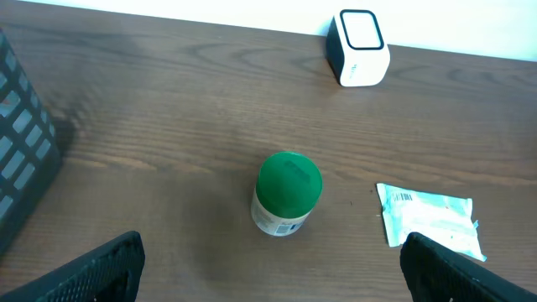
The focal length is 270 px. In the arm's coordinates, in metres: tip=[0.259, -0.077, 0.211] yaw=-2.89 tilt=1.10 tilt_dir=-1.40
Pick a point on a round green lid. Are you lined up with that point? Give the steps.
Round green lid: at (289, 180)
Spot straight below the gripper: below the picture
Error right in the picture ≈ 0.042 m
Error up in the picture ≈ 0.107 m
Picture right, in the arm's axes = (cos(yaw), sin(yaw)) = (cos(-2.89), sin(-2.89)) = (-0.969, -0.249)
Picture up, in the arm's axes = (-sin(yaw), cos(yaw)) = (0.249, -0.969)
Move = error right × picture right + error up × picture up = 0.042 × (-0.969, -0.249) + 0.107 × (0.249, -0.969) = (-0.014, -0.114) m
Goal = tip + move = (0.259, -0.077) + (-0.014, -0.114) = (0.245, -0.191) m
Distance to move = √((-0.014)² + (-0.114)²) = 0.115 m
Lined up (within 0.02 m)? 0.115 ≥ 0.02, so no
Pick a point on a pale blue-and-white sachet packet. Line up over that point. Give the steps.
Pale blue-and-white sachet packet: at (430, 214)
Spot straight below the gripper: below the picture
Error right in the picture ≈ 0.237 m
Error up in the picture ≈ 0.110 m
Picture right, in the arm's axes = (cos(yaw), sin(yaw)) = (cos(-2.89), sin(-2.89)) = (-0.969, -0.249)
Picture up, in the arm's axes = (-sin(yaw), cos(yaw)) = (0.249, -0.969)
Move = error right × picture right + error up × picture up = 0.237 × (-0.969, -0.249) + 0.110 × (0.249, -0.969) = (-0.202, -0.166) m
Goal = tip + move = (0.259, -0.077) + (-0.202, -0.166) = (0.057, -0.243) m
Distance to move = √((-0.202)² + (-0.166)²) = 0.261 m
Lined up to begin with (within 0.02 m)? 0.261 ≥ 0.02, so no
